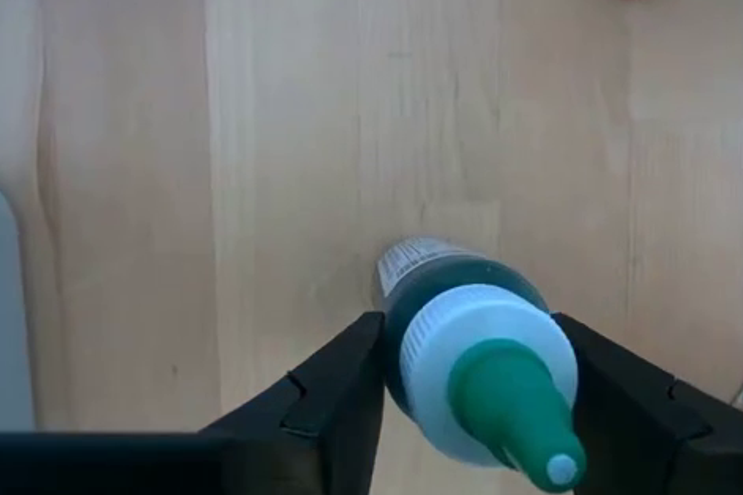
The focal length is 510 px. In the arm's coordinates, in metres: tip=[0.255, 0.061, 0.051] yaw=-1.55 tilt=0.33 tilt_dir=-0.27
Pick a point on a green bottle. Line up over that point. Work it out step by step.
Green bottle: at (442, 297)
Going straight down, the gripper lands at: (462, 335)
Gap right in the picture ≈ -0.008 m
Gap up in the picture ≈ 0.011 m
Picture right, in the arm's axes = (cos(yaw), sin(yaw)) = (cos(-1.55), sin(-1.55)) = (0.021, -1.000)
Picture up, in the arm's axes = (-sin(yaw), cos(yaw)) = (1.000, 0.021)
Move = gap right × picture right + gap up × picture up = -0.008 × (0.021, -1.000) + 0.011 × (1.000, 0.021) = (0.011, 0.008) m
New position = tip + move = (0.255, 0.061) + (0.011, 0.008) = (0.266, 0.069) m
Distance to move = √(0.011² + 0.008²) = 0.014 m
Lined up before the move (within 0.02 m)? 0.014 < 0.02, so yes
